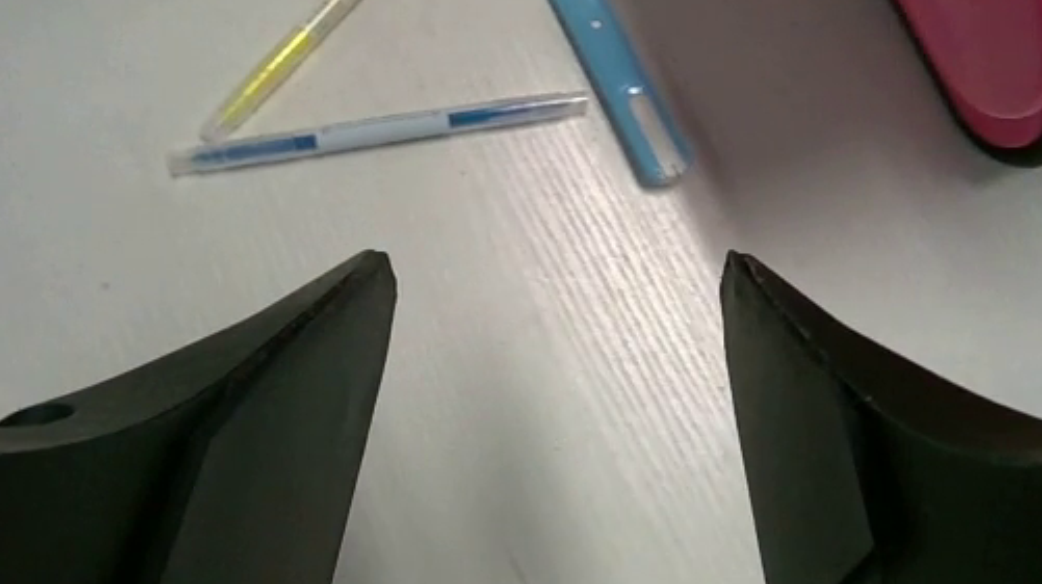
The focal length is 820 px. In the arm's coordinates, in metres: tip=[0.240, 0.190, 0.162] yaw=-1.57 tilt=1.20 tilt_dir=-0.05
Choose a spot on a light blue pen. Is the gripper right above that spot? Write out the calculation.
Light blue pen: pixel (654, 140)
Spot straight below the gripper: (525, 357)
Offset right in the picture ≈ 0.045 m
Offset up in the picture ≈ 0.079 m
Picture right, in the arm's axes = (cos(yaw), sin(yaw)) = (cos(-1.57), sin(-1.57)) = (0.001, -1.000)
Picture up, in the arm's axes = (-sin(yaw), cos(yaw)) = (1.000, 0.001)
Move = offset right × picture right + offset up × picture up = 0.045 × (0.001, -1.000) + 0.079 × (1.000, 0.001) = (0.079, -0.045) m
New position = tip + move = (0.240, 0.190) + (0.079, -0.045) = (0.319, 0.145) m
Distance to move = √(0.079² + (-0.045)²) = 0.091 m
Lined up (within 0.02 m)? 0.091 ≥ 0.02, so no
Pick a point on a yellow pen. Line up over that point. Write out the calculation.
Yellow pen: pixel (292, 50)
Spot straight below the gripper: (525, 357)
Offset right in the picture ≈ -0.091 m
Offset up in the picture ≈ 0.112 m
Picture right, in the arm's axes = (cos(yaw), sin(yaw)) = (cos(-1.57), sin(-1.57)) = (0.001, -1.000)
Picture up, in the arm's axes = (-sin(yaw), cos(yaw)) = (1.000, 0.001)
Move = offset right × picture right + offset up × picture up = -0.091 × (0.001, -1.000) + 0.112 × (1.000, 0.001) = (0.112, 0.091) m
New position = tip + move = (0.240, 0.190) + (0.112, 0.091) = (0.352, 0.281) m
Distance to move = √(0.112² + 0.091²) = 0.144 m
Lined up to begin with (within 0.02 m)? 0.144 ≥ 0.02, so no
